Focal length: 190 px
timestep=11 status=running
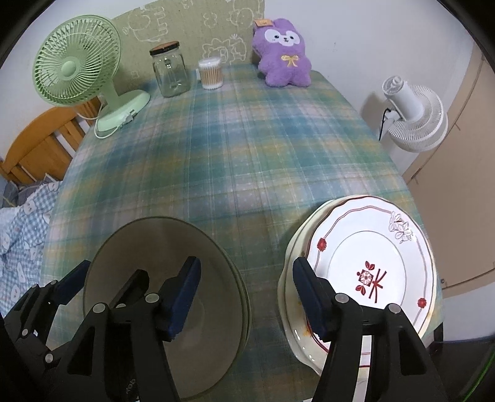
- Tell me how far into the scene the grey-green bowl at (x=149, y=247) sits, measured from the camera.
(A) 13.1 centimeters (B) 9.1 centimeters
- (A)
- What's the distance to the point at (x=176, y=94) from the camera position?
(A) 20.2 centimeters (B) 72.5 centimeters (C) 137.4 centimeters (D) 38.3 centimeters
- (D)
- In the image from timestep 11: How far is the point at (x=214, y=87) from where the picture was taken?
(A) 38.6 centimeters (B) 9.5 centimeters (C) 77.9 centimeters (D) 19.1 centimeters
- (A)
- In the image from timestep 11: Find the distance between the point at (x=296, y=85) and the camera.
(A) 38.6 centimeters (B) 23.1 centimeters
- (A)
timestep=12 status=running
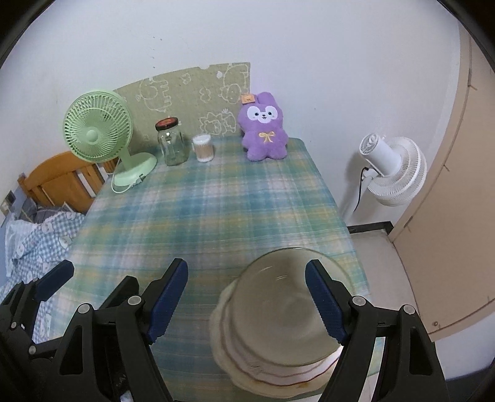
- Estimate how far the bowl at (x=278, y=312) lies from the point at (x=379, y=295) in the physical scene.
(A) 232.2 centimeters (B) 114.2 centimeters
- (B)
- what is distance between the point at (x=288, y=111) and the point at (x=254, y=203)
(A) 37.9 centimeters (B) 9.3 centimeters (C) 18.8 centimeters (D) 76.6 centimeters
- (A)
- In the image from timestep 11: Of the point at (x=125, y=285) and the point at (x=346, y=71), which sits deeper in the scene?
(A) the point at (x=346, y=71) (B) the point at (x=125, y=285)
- (A)
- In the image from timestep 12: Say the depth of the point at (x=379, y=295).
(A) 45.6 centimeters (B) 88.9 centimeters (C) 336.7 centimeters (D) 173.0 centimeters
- (B)
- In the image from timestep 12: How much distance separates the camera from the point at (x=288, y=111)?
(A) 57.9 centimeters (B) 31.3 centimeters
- (A)
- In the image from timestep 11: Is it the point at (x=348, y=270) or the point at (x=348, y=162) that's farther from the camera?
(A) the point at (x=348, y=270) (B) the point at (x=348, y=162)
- (B)
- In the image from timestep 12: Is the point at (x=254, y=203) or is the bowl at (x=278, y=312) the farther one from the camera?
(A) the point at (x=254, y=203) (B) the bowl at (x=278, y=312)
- (A)
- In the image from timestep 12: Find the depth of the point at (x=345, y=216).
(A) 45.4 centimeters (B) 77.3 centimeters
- (B)
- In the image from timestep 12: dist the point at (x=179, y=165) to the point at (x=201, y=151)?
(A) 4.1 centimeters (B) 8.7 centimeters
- (B)
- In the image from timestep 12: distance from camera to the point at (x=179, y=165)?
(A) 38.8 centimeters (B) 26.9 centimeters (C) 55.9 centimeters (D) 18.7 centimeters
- (C)
